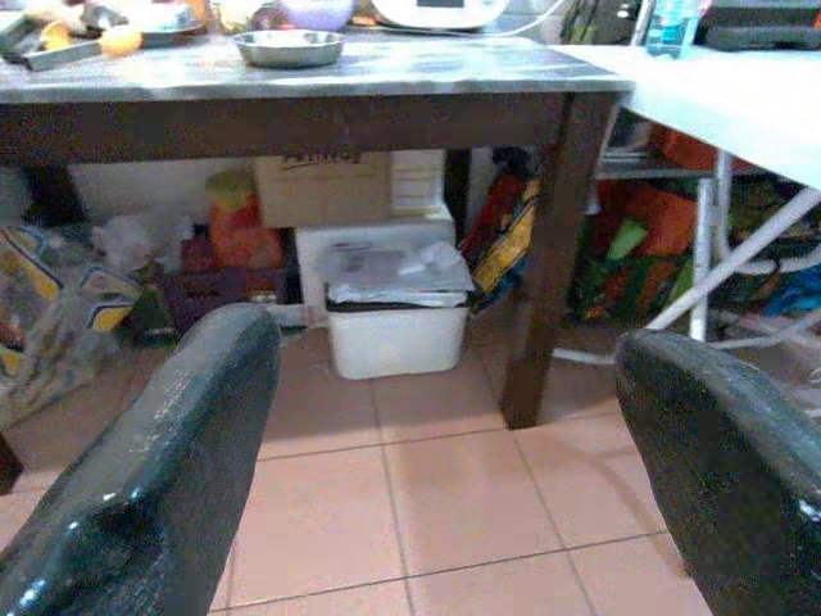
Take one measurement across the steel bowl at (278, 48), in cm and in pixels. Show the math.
Actual size ≈ 13.2 cm
Edge pixels: (239, 48), (341, 48)
Size in the image = 341 − 239 = 102 px
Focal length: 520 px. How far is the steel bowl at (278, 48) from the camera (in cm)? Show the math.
Depth = focal length × actual size / size in the image = 520 × 13.2 / 102 = 67.3 cm
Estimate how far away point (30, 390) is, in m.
1.088
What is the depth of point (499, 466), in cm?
103.3
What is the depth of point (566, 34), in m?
1.256
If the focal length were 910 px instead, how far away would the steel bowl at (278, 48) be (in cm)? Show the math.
Depth = focal length × actual size / size in the image = 910 × 13.2 / 102 = 117.8 cm
